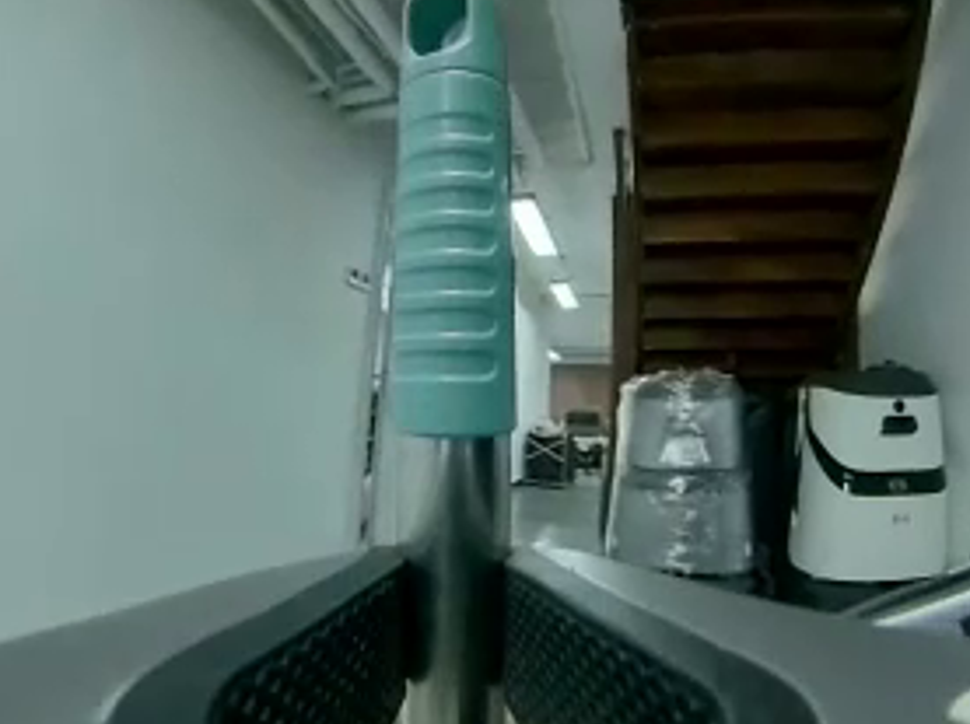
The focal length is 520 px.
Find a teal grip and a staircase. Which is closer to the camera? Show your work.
Teal grip: pixel (449, 250), depth ≈ 9.7 cm
Staircase: pixel (761, 155), depth ≈ 214.1 cm
Compare the depths: 9.7 < 214.1
Closer: teal grip
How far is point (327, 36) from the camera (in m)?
2.049
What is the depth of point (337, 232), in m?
2.413
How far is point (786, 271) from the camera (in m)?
2.445
